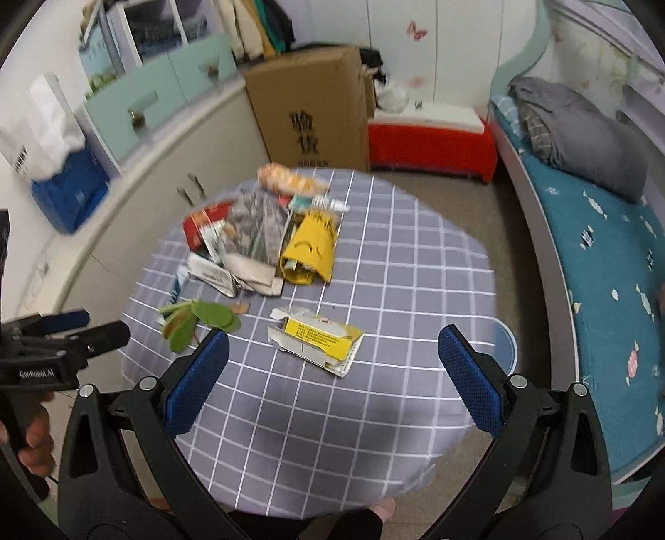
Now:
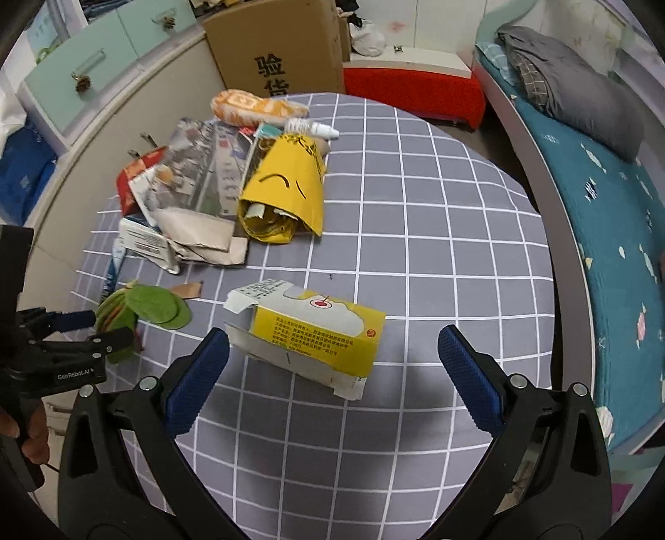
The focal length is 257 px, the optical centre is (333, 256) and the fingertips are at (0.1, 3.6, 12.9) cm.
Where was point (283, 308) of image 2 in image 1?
[303, 321]
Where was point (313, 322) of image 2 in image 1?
[319, 329]
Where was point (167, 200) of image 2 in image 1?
[231, 248]
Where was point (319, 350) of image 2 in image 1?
[320, 343]
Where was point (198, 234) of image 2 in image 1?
[252, 273]
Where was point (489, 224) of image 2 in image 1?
[447, 278]
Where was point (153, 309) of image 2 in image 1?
[214, 318]
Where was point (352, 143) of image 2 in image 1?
[358, 216]
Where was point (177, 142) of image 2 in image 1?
[238, 208]
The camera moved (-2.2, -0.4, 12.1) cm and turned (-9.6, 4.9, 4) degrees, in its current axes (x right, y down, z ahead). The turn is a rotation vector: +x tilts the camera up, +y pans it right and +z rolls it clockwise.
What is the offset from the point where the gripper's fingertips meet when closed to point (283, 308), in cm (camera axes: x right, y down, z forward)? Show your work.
Same point in image 1: (303, 321)
Lens distortion: too large to triangulate
Depth by eye ~ 14.6 cm
Right of the camera ~ -2.9 cm
Down from the camera ~ 3.1 cm
From the fingertips = (right, down, depth) - fingertips = (-2.9, 3.1, 14.6) - (0.1, 3.6, 12.9) = (-3.0, -0.5, 1.7) cm
Is that point where the fingertips would close? no
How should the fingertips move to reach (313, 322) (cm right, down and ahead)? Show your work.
Same point in image 1: (319, 329)
Lens distortion: too large to triangulate
Depth by eye ~ 13.8 cm
Right of the camera ~ -1.1 cm
Down from the camera ~ 3.7 cm
From the fingertips = (right, down, depth) - fingertips = (-1.1, 3.7, 13.8) - (0.1, 3.6, 12.9) = (-1.2, 0.1, 0.9) cm
Is that point where the fingertips would close? maybe
